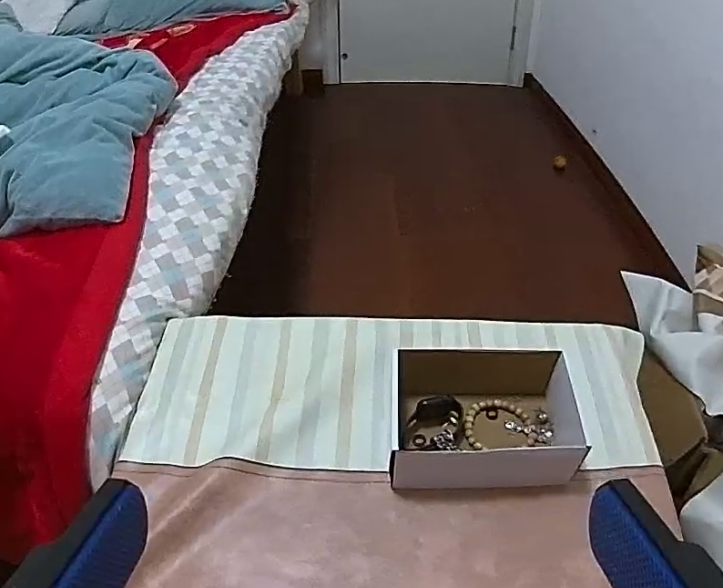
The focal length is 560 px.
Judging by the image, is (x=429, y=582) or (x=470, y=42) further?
(x=470, y=42)

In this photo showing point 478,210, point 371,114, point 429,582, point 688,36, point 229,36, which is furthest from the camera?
point 371,114

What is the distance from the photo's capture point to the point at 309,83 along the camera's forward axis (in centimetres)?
241.1

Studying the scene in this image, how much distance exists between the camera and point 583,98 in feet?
6.13

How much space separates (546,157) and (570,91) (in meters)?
0.33

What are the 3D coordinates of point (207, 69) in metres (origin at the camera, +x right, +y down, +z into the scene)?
(-0.384, -0.563, 1.283)

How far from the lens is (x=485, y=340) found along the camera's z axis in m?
0.65

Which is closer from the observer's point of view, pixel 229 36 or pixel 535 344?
pixel 535 344

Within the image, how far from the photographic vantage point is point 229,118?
1.09 metres

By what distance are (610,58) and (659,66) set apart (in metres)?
0.33

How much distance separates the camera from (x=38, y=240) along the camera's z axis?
723mm

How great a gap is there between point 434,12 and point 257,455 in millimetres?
2245

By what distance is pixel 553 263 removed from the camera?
146.5 cm

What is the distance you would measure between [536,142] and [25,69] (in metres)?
1.74

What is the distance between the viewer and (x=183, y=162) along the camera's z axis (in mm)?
913

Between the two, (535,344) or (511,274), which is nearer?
(535,344)

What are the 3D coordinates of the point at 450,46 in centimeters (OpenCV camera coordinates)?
(39.9, -112.7, 234.1)

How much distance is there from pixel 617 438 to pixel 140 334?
0.55 meters

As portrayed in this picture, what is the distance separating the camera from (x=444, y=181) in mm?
1774

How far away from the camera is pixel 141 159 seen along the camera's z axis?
875 millimetres

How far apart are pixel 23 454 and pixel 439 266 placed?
112.3cm

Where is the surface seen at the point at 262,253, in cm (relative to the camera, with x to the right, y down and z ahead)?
(-26.6, -10.9, 148.9)

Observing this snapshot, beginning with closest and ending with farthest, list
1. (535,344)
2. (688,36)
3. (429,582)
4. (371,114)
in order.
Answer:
(429,582) < (535,344) < (688,36) < (371,114)
